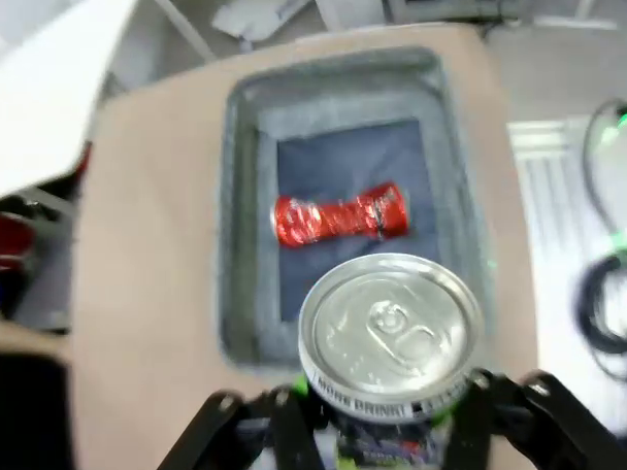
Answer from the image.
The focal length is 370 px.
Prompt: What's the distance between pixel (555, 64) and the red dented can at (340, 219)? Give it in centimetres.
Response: about 146 centimetres

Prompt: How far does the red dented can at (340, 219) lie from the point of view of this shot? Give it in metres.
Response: about 0.33 metres

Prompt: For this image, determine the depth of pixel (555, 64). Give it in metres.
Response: about 1.19 metres

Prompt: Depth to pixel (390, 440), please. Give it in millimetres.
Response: about 94 millimetres

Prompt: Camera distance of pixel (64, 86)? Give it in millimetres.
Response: about 646 millimetres

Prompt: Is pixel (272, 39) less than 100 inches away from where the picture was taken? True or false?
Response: true

